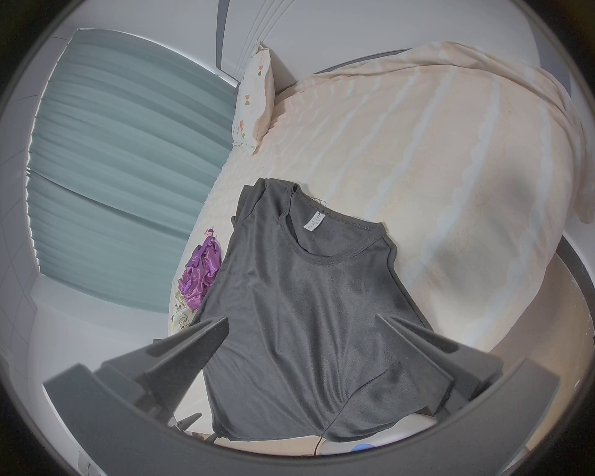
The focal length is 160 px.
1. Depth to the point at x=391, y=363, please. Measure in m.
Close to 0.105 m.
2. between the point at x=243, y=265 and the point at x=420, y=301 which is further from camera
The more distant is the point at x=243, y=265.
3. How much distance separates the camera from the point at x=201, y=145 (m)?
1.260 m from the camera.
4. Tell me the distance from the viewpoint to the point at x=213, y=240. Measure in m.
It's 0.614 m away.
